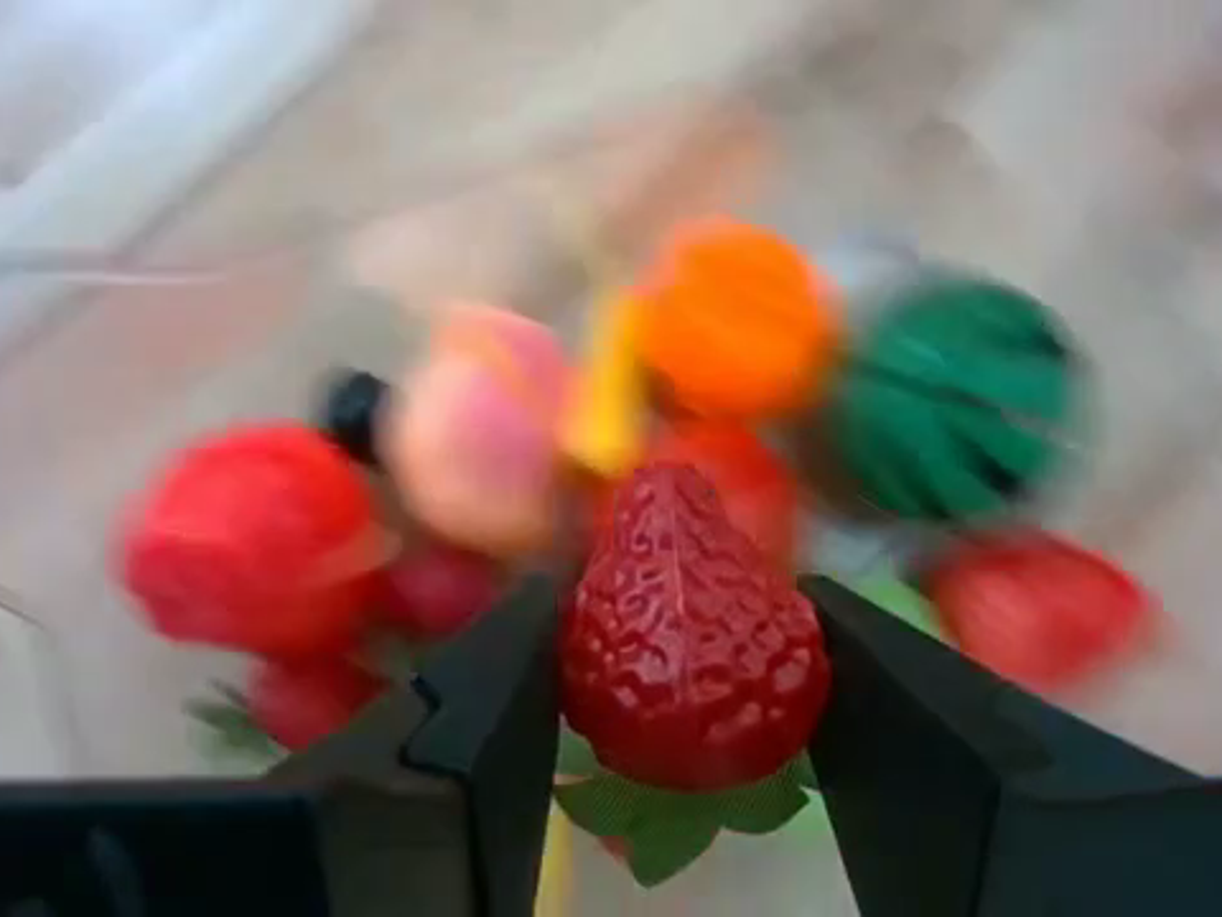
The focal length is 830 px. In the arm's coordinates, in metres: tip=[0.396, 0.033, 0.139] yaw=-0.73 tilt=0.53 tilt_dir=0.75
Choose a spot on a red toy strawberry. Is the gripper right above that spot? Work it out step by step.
Red toy strawberry: at (686, 625)
Going straight down, the gripper lands at: (676, 610)
Offset right in the picture ≈ -0.001 m
Offset up in the picture ≈ -0.001 m
Picture right, in the arm's axes = (cos(yaw), sin(yaw)) = (cos(-0.73), sin(-0.73)) = (0.745, -0.667)
Picture up, in the arm's axes = (-sin(yaw), cos(yaw)) = (0.667, 0.745)
Move = offset right × picture right + offset up × picture up = -0.001 × (0.745, -0.667) + (-0.001) × (0.667, 0.745) = (-0.001, 0.000) m
Goal = tip + move = (0.396, 0.033) + (-0.001, 0.000) = (0.395, 0.033) m
Length of the move = √((-0.001)² + 0.000²) = 0.001 m
Lined up (within 0.02 m)? 0.001 < 0.02, so yes
